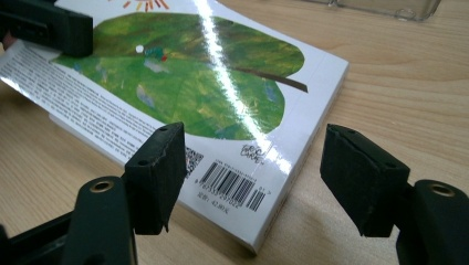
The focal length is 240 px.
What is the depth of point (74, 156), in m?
0.156
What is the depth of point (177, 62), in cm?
15.8
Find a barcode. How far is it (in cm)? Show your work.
Position in the image: (231, 186)
Edge pixels: (205, 173), (246, 195)
Apparent span = sqrt((246 - 205)^2 + (195 - 173)^2) = 47 px
Physical span ≈ 2.3 cm
Depth = focal length * physical span / apparent span = 240 * 2.3 / 47 = 11.7 cm
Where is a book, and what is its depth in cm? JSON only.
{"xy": [188, 64], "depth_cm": 15.7}
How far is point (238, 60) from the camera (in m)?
0.158
